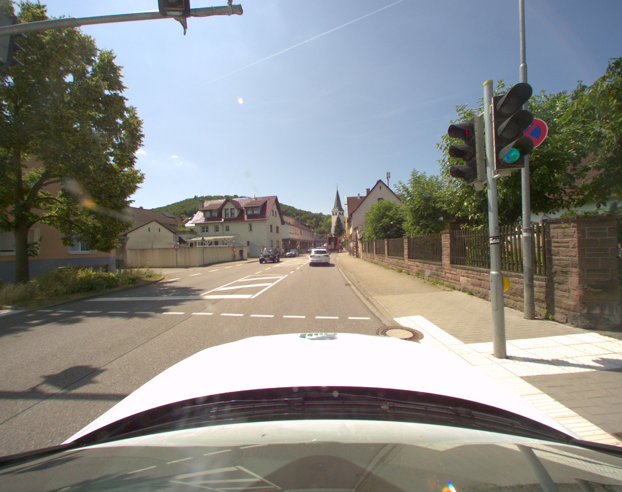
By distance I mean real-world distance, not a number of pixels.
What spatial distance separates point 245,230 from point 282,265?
78.4 ft

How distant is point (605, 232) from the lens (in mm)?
3656

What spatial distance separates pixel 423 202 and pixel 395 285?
14.2ft

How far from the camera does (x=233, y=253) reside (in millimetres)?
30527

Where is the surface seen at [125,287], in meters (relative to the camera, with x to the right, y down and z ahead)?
(-7.63, 1.72, 9.35)

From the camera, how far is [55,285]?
7.76 meters

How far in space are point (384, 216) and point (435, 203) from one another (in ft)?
29.7

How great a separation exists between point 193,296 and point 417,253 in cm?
902

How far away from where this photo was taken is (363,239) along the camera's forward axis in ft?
79.7

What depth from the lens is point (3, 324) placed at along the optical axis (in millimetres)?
4887

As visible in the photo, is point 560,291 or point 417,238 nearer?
point 560,291

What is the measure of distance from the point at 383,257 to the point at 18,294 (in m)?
16.0

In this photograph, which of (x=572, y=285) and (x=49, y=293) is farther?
(x=49, y=293)

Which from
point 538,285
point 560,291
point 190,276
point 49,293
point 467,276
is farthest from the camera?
point 190,276

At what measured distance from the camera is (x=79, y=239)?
1231 centimetres

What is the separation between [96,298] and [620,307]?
1278 centimetres

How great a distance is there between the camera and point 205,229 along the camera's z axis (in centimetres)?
4397

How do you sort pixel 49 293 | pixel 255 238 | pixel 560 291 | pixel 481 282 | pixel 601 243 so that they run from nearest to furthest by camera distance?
pixel 601 243, pixel 560 291, pixel 481 282, pixel 49 293, pixel 255 238

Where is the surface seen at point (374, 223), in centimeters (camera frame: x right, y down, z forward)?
(483, -168, 1902)

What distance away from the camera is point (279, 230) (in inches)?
1924

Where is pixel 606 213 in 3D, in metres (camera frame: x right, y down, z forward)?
(5.30, -0.56, 4.24)

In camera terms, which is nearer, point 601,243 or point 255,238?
point 601,243

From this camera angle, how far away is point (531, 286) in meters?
4.54
